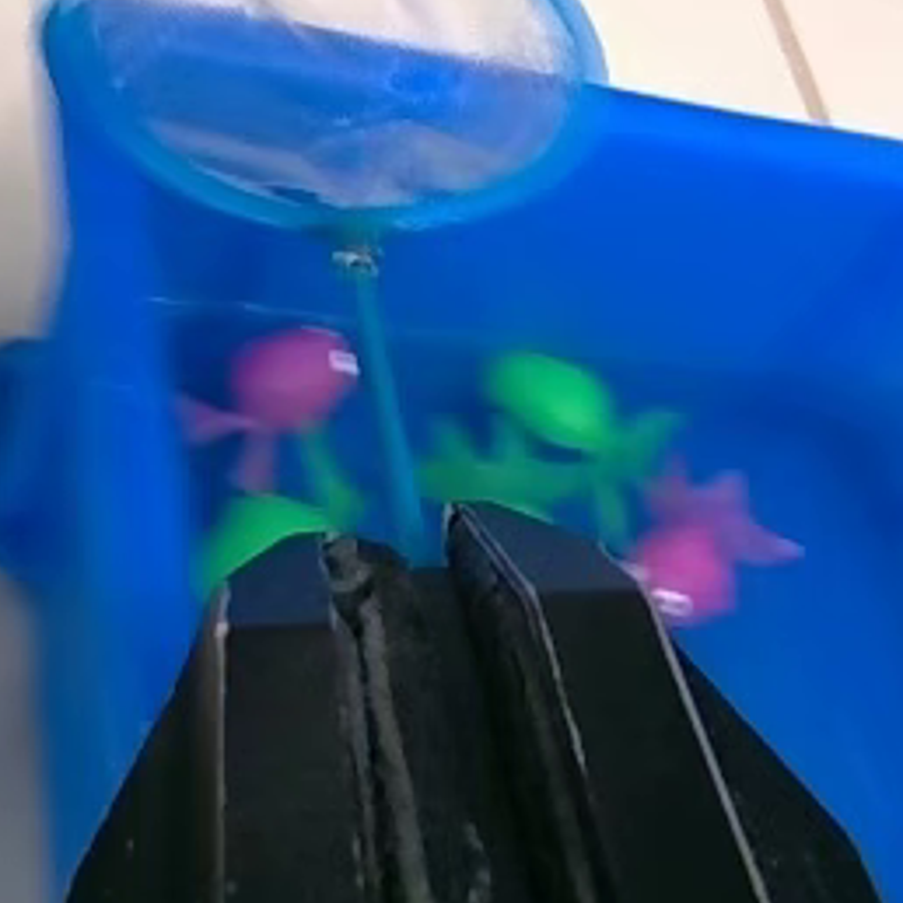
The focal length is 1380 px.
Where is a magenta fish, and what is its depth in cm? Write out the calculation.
Pixel: (701, 533)
Edge pixels: (657, 488), (737, 590)
Apparent span = √((737 − 657)² + (590 − 488)²) = 130 px
Real span ≈ 2.3 cm
Depth = focal length × real span / apparent span = 1380 × 2.3 / 130 = 24.4 cm
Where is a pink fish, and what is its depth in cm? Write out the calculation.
Pixel: (288, 376)
Edge pixels: (236, 359), (310, 433)
Apparent span = √((310 − 236)² + (433 − 359)²) = 105 px
Real span ≈ 1.7 cm
Depth = focal length × real span / apparent span = 1380 × 1.7 / 105 = 22.3 cm
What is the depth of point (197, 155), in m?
0.172
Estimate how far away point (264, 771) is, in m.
0.063
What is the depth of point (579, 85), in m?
0.193
